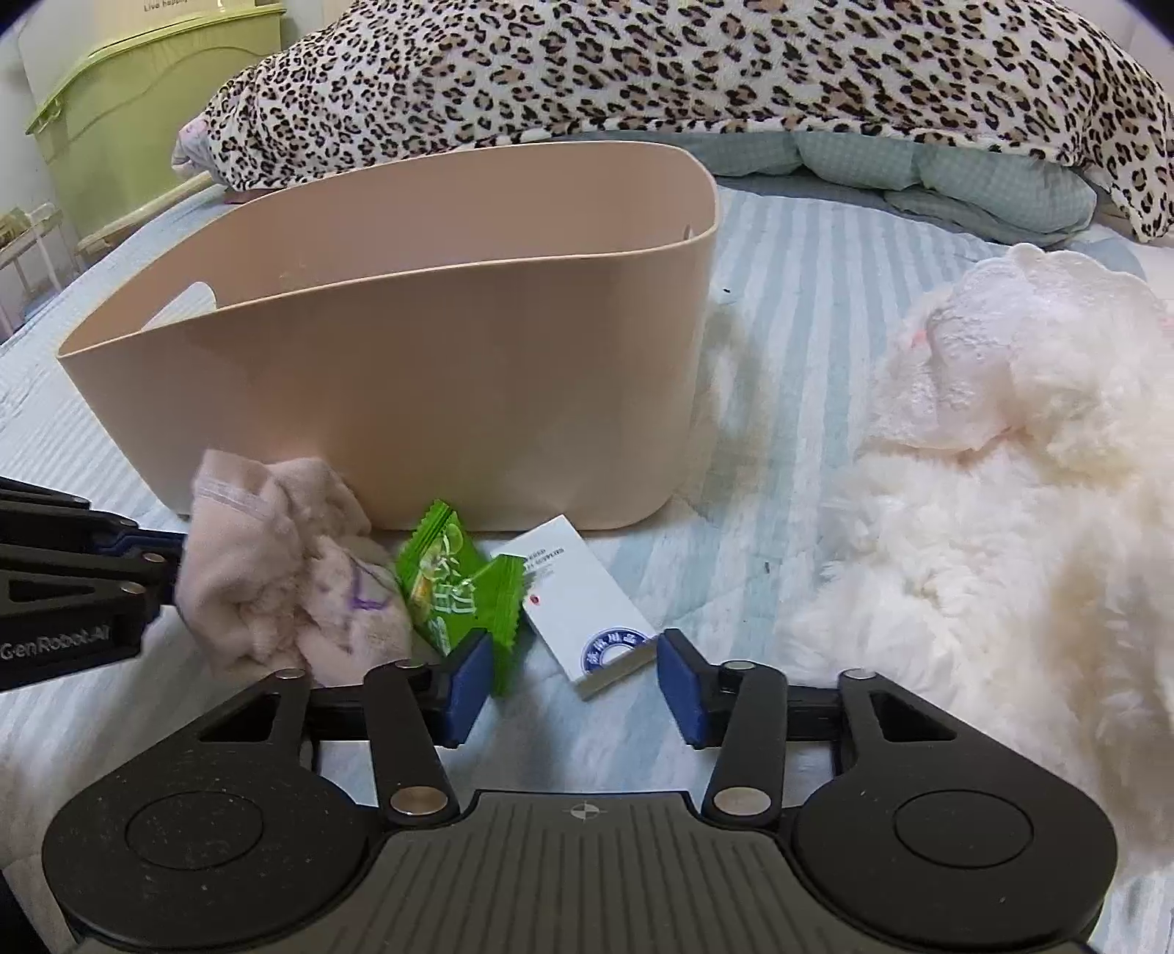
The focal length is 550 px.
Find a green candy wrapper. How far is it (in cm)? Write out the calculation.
Location: (458, 591)
Edge pixels: (434, 645), (498, 555)
Apparent size = √((498 − 434)² + (645 − 555)²) = 110 px
Real size ≈ 3.5 cm
Distance from the camera = focal length × real size ÷ apparent size = 550 × 3.5 ÷ 110 = 17.5 cm
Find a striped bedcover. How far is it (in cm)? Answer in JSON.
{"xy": [813, 279], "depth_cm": 34.0}
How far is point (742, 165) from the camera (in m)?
0.519
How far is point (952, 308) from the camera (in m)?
0.116
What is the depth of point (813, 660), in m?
0.118
